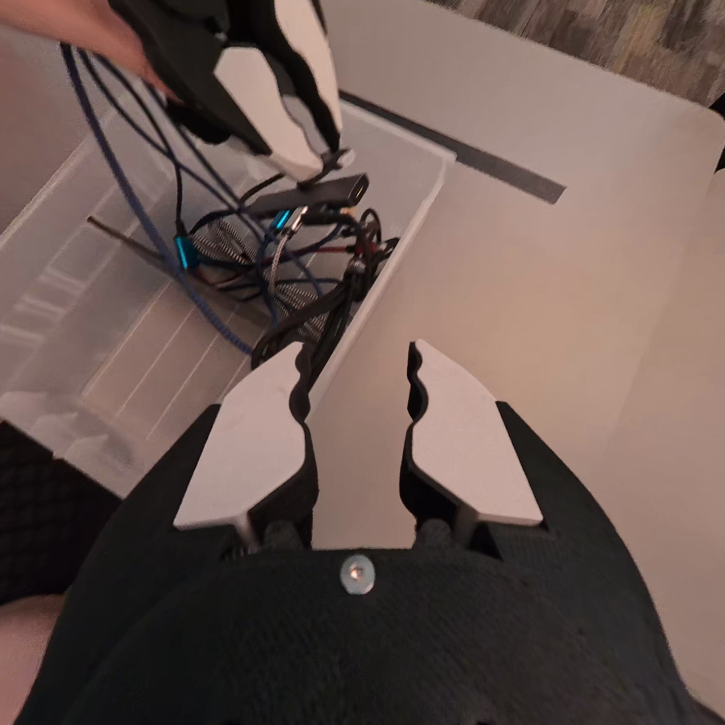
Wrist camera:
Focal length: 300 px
Question: Say how much deeper the spot at pixel (85, 125) sits than the spot at pixel (685, 443). (in centimetres) Round it. Write numbers in words.
Answer: Five centimetres

Question: How far does the spot at pixel (79, 18) lie from the point of view of this shot, in centimetres? Round it. Write numbers in words.
Answer: Thirteen centimetres

Question: Give me the range from the camera to the spot at pixel (319, 344). (in centimetres) Round it. Write numbers in words.
Answer: Eighteen centimetres

Question: I'd like the distance from the camera to the spot at pixel (344, 13). (in centimetres) Round it. Write numbers in words.
Answer: Thirty-five centimetres

Question: The spot at pixel (335, 620) — depth, in centimetres? Round it. Write numbers in words.
Answer: Five centimetres

Question: Depth estimate for the spot at pixel (8, 145), please. (in centimetres) Round it. Write numbers in words.
Answer: Thirty-two centimetres

